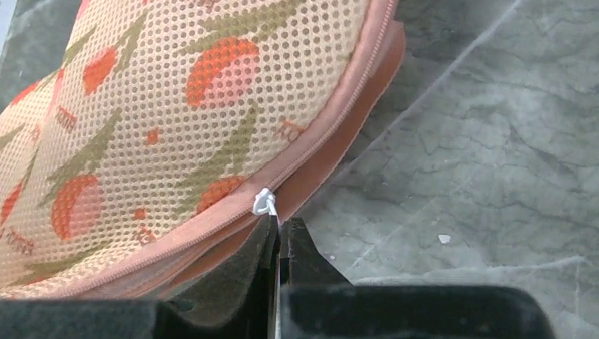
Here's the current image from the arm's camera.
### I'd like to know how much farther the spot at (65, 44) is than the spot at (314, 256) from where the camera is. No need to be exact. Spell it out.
Eighteen centimetres.

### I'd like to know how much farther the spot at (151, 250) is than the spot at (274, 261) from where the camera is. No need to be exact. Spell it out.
Five centimetres.

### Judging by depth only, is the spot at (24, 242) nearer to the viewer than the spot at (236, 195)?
No.

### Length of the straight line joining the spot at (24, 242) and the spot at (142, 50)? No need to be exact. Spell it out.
Nine centimetres.

